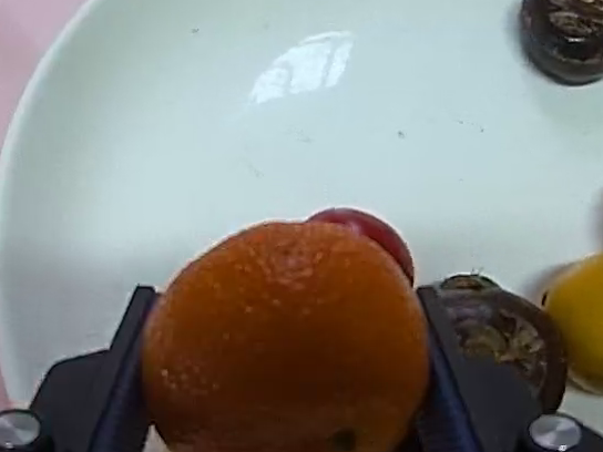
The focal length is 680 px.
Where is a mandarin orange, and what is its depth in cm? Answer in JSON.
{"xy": [284, 352], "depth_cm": 8.6}
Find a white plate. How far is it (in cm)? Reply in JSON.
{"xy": [315, 47], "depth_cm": 22.0}
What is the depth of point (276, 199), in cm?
19.1
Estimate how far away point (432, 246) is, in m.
0.186
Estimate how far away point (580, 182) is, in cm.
19.9
